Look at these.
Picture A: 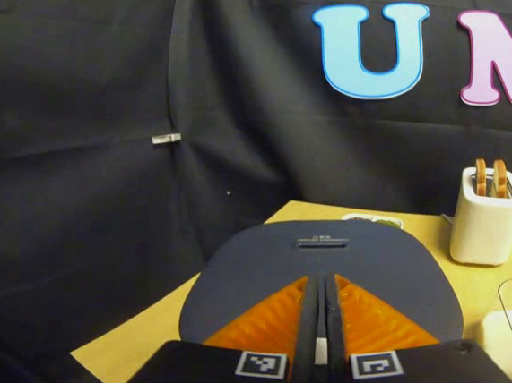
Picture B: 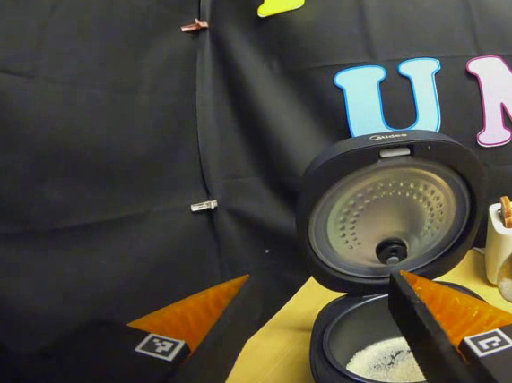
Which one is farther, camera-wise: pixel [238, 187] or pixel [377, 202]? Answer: pixel [238, 187]
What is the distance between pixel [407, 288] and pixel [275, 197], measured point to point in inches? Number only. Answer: 33.5
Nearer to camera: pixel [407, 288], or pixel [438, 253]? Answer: pixel [407, 288]
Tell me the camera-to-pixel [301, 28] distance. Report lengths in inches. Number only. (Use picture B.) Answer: 30.9
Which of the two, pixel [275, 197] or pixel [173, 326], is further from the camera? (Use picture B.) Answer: pixel [275, 197]
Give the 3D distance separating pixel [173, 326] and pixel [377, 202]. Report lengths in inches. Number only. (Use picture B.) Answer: 11.2
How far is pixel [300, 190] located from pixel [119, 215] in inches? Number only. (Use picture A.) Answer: 22.8
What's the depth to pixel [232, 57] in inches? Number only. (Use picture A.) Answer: 31.1
